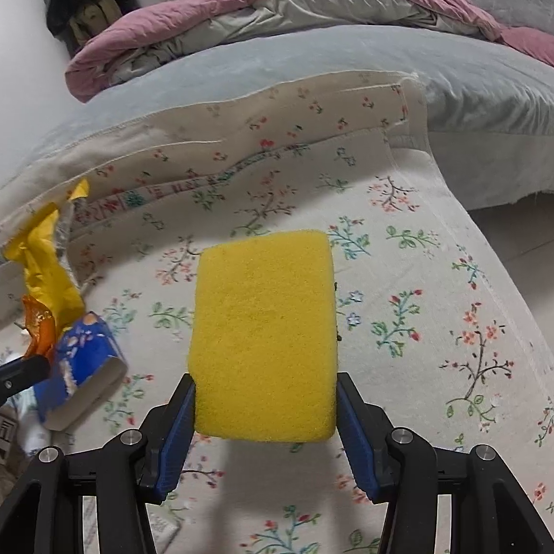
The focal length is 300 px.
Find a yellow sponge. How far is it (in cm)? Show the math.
Pixel: (263, 337)
Edge pixels: (191, 336), (337, 336)
Size in pixels = 337 - 191 = 146 px
Actual size ≈ 5.7 cm
Depth = focal length * actual size / size in pixels = 300 * 5.7 / 146 = 11.7 cm
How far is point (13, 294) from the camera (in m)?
0.25
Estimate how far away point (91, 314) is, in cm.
21.0
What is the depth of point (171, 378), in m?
0.19
